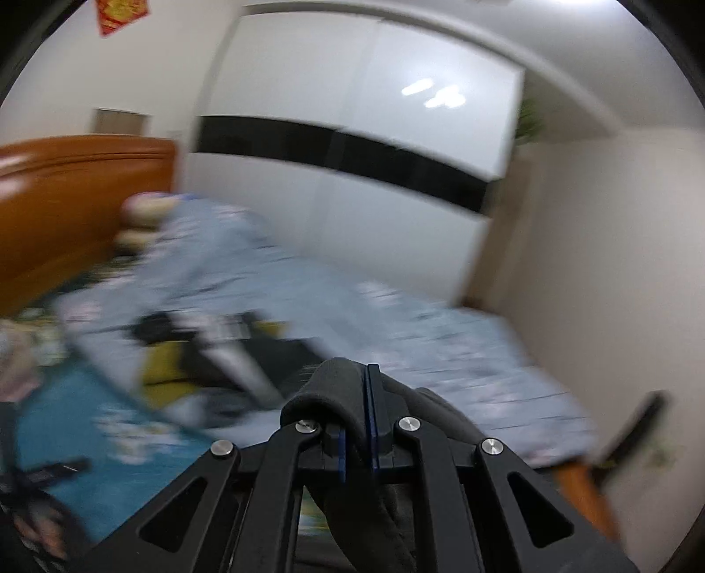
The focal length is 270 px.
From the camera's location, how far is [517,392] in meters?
0.690

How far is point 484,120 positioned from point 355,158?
0.922 meters

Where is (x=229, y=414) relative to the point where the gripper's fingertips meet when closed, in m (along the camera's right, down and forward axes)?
(-0.253, 0.207, 0.351)

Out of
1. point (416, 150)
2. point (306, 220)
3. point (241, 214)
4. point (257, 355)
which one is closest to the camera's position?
point (257, 355)

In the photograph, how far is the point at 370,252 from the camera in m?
1.766

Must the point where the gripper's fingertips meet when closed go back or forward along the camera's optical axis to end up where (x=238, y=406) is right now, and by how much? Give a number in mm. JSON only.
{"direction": "forward", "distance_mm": 367}

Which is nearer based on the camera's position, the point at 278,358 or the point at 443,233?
the point at 278,358

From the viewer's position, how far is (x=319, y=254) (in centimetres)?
178.7

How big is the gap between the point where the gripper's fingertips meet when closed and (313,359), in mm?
522

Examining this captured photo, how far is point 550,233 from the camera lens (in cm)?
209.9

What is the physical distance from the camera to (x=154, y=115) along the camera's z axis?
0.967m

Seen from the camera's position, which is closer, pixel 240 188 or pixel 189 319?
pixel 189 319

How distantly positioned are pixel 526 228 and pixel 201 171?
3200mm

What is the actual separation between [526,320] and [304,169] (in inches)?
93.76

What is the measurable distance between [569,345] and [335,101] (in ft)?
8.099

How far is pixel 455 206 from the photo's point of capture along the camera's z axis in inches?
63.29

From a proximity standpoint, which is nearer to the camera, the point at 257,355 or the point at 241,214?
the point at 257,355

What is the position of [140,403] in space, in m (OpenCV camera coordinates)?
(-0.494, 0.249, 0.450)

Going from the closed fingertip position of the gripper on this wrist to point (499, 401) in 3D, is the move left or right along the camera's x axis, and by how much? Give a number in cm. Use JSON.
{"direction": "right", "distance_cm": 44.4}

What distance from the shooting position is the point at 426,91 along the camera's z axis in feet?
4.260

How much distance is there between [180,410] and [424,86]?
197.6cm

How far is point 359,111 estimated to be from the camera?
1.393m

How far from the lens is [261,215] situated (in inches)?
66.82

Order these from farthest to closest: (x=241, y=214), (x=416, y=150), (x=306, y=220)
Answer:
(x=306, y=220) → (x=416, y=150) → (x=241, y=214)

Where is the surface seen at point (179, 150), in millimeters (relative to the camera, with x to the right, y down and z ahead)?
(-1083, -924, 1259)

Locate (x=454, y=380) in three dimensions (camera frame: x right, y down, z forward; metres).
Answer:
(0.323, 0.263, 0.777)

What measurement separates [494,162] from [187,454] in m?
2.065
